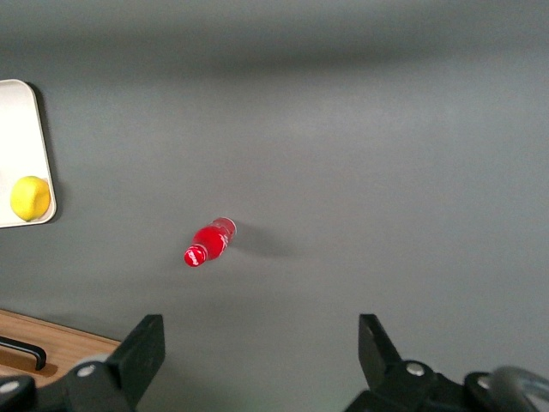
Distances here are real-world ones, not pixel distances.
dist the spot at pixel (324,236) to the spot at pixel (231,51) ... 370 mm
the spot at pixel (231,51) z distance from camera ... 593 mm
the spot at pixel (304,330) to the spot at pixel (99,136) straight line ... 533 mm
